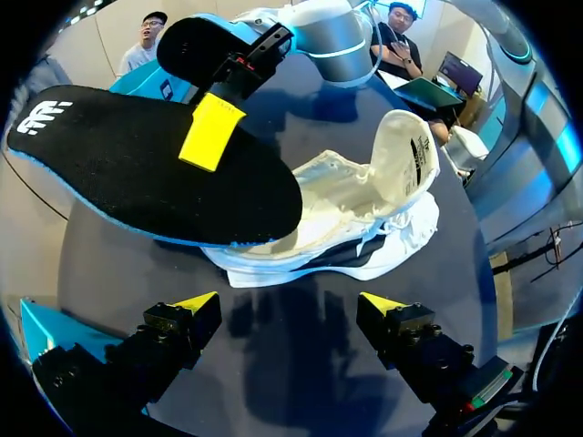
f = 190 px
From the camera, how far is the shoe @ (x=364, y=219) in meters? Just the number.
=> 0.132
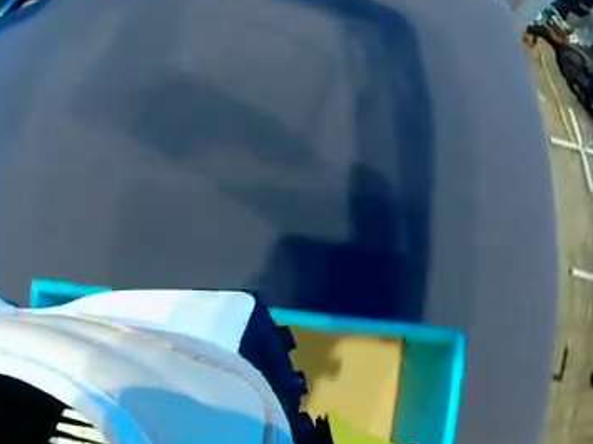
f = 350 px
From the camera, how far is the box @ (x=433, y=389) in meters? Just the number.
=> 0.267
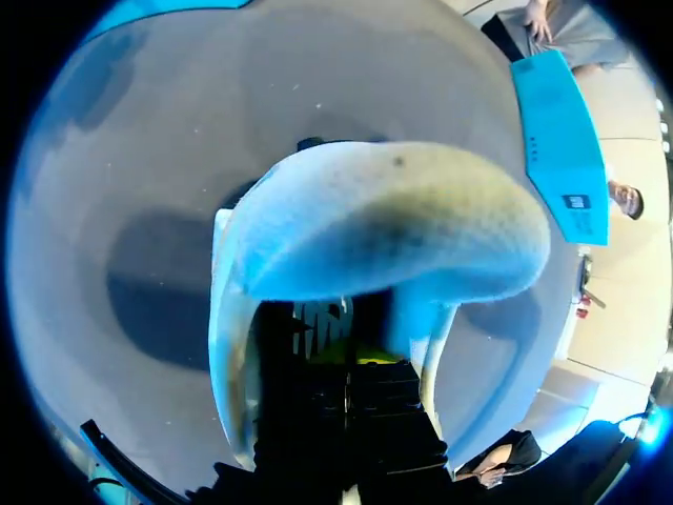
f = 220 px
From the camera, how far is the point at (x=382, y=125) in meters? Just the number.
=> 0.141
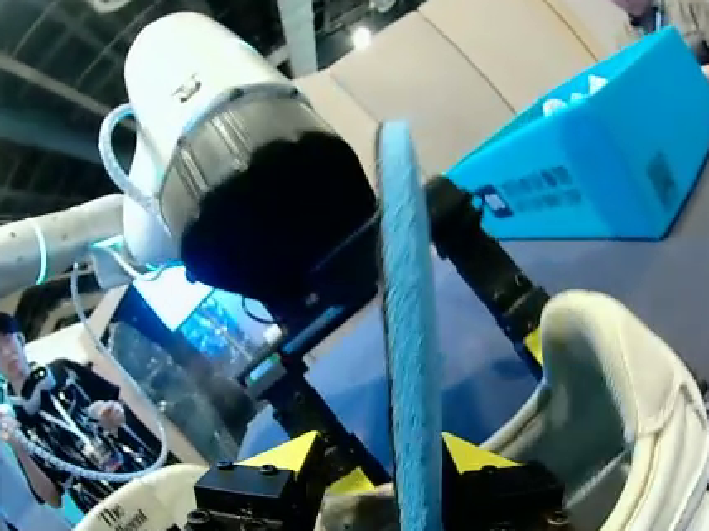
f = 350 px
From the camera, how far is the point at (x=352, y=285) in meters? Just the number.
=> 0.150
